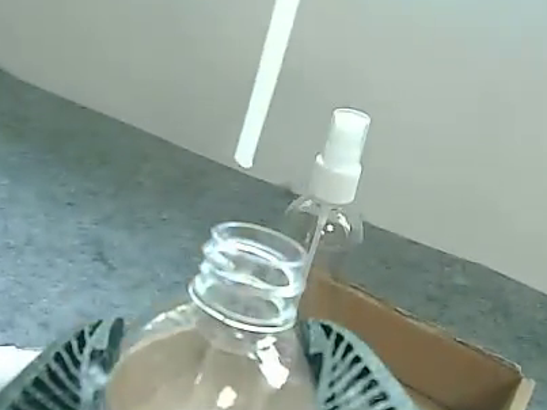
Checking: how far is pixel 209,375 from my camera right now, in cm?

Roughly 10.8cm

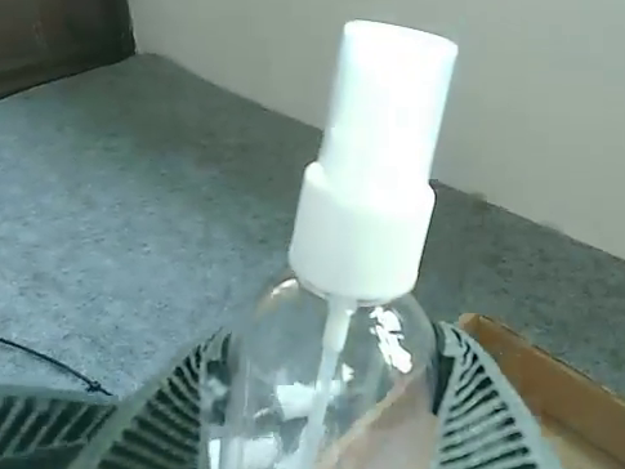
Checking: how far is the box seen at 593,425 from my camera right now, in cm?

Roughly 30.0cm

